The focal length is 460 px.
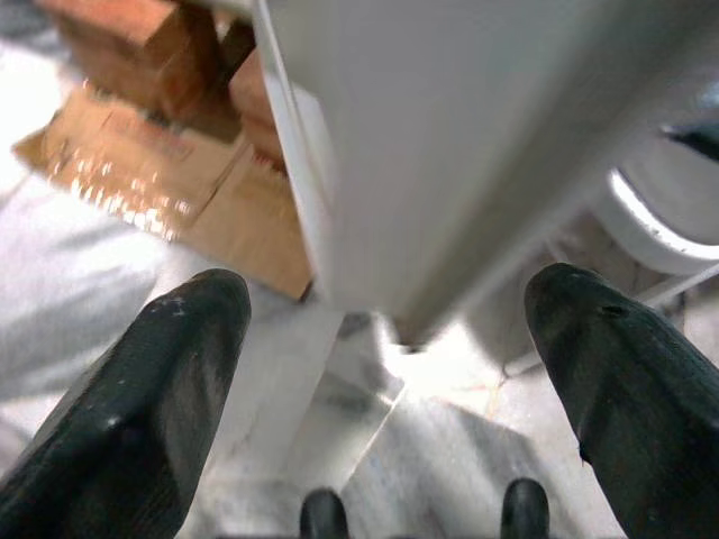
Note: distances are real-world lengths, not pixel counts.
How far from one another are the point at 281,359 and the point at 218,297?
0.68 m

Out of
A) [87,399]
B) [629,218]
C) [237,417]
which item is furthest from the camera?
[237,417]

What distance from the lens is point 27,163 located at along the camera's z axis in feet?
2.78

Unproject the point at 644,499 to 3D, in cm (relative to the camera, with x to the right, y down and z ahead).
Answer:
(4.2, 3.4, 6.7)

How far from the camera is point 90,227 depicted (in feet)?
2.66

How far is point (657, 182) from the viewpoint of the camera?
1.314 ft

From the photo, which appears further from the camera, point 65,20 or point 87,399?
point 65,20

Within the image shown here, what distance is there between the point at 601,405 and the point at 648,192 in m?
0.40

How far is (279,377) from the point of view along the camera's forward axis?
0.72 meters

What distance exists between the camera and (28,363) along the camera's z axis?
2.374 feet

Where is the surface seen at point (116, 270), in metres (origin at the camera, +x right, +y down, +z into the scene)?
(-0.420, 0.003, 0.787)

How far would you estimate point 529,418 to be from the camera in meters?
0.72

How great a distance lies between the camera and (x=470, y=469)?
0.68m

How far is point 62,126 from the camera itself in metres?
0.87

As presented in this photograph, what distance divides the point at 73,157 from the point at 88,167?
0.04 meters

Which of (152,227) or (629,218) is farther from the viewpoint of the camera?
(152,227)

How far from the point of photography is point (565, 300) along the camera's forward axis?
86 millimetres

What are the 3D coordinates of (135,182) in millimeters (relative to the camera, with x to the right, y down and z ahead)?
(-415, -159, 843)

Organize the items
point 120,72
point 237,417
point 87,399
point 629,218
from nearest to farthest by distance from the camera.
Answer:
point 87,399
point 629,218
point 237,417
point 120,72

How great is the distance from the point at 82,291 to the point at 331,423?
1.559 ft

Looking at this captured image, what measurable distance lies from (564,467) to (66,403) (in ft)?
2.55

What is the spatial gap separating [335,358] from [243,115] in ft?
1.44

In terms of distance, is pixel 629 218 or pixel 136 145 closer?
pixel 629 218
